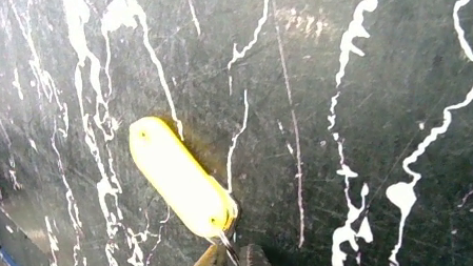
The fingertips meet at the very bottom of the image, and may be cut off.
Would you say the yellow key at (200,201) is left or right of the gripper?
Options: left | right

left

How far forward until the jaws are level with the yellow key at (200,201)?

0.6 inches

